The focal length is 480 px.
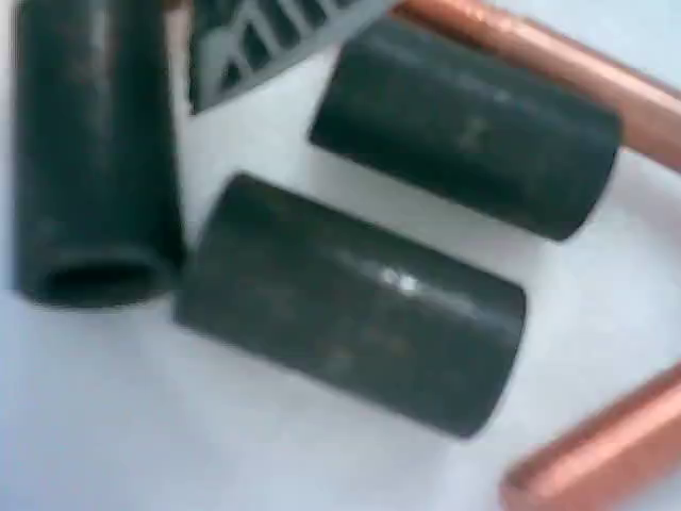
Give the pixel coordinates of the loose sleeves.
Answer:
[351,309]

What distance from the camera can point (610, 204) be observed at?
0.489 feet

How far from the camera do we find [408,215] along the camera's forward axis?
0.487ft

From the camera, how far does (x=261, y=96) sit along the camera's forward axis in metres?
0.140
